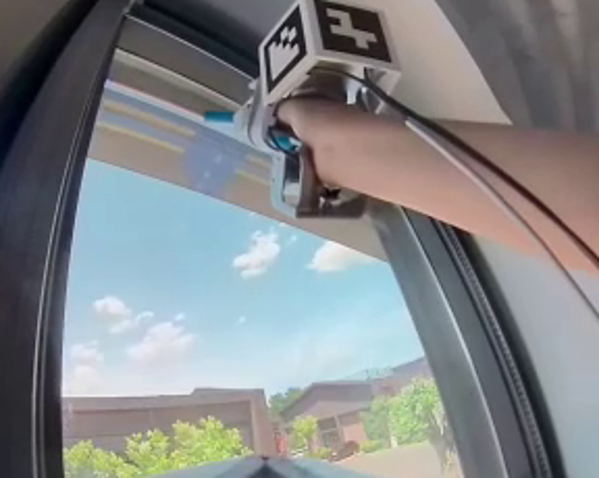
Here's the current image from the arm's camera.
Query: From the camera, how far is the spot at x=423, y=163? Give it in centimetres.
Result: The depth is 20.6 cm.
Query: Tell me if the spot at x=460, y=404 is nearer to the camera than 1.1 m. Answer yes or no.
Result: yes
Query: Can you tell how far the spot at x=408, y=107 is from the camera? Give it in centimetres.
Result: Approximately 73.0 cm.
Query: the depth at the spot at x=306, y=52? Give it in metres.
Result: That's 0.202 m.
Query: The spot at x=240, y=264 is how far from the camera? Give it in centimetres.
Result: It's roughly 48.4 cm from the lens.
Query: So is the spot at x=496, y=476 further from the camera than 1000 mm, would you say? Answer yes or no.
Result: no
